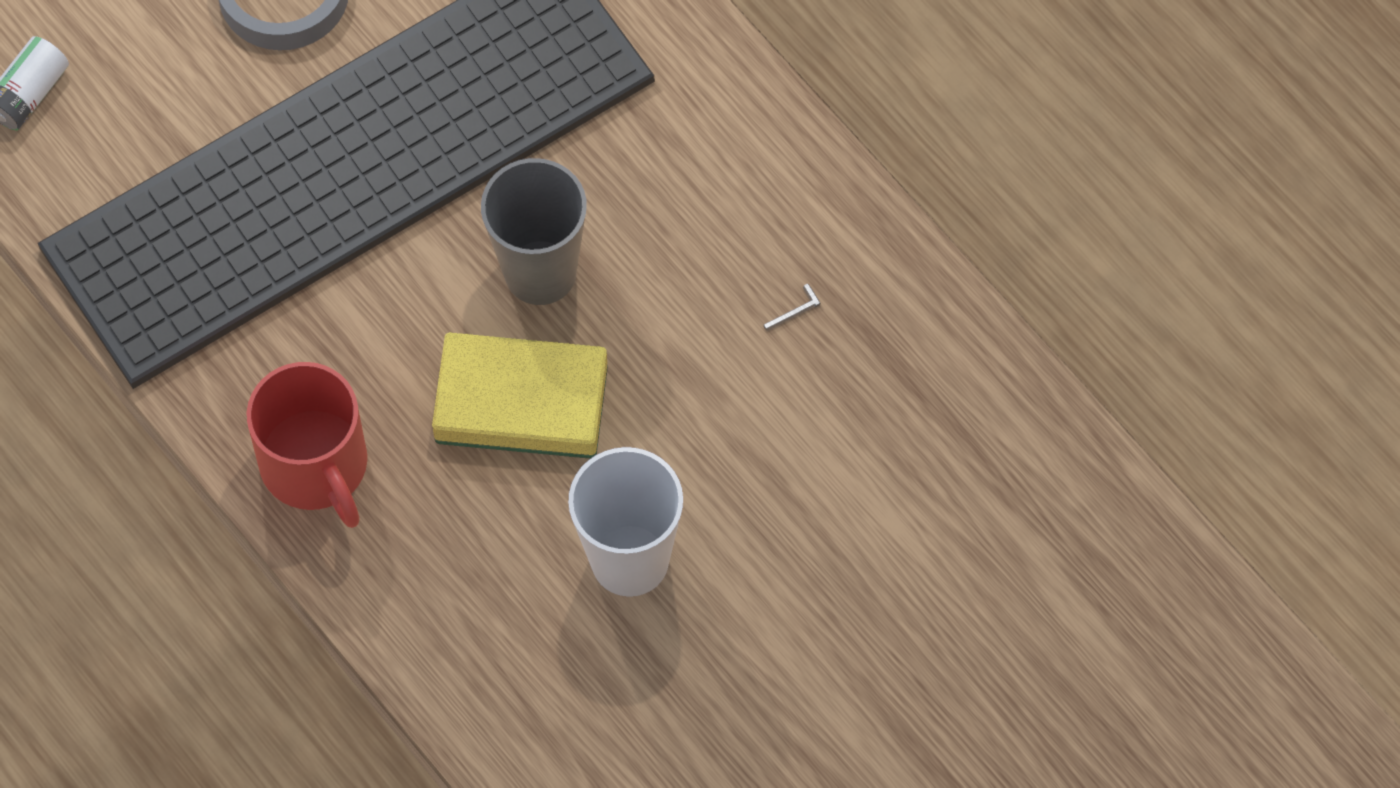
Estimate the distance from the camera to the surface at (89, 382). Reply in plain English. 427 centimetres from the camera.
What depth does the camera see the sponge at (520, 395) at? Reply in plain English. 322 centimetres, roughly.
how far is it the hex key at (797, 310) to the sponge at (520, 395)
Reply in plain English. roughly 21 centimetres
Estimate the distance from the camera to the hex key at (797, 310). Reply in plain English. Estimated at 327 centimetres.
